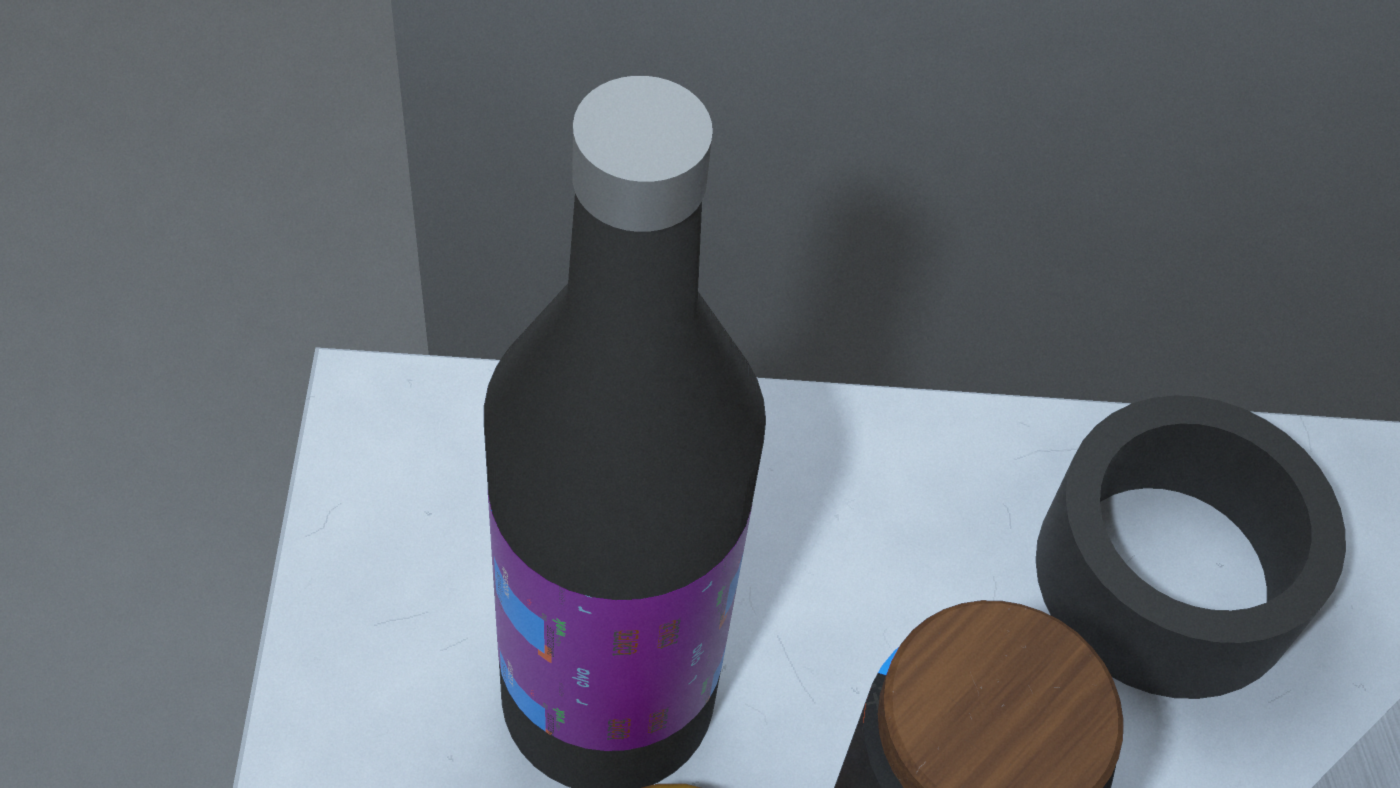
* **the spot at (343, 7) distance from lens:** 2024 mm.
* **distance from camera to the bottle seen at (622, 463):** 446 mm.
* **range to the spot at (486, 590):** 654 mm.
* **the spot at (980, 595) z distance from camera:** 666 mm.
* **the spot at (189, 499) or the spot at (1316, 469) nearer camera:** The spot at (1316, 469).
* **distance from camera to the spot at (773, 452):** 694 mm.
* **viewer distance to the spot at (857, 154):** 996 mm.
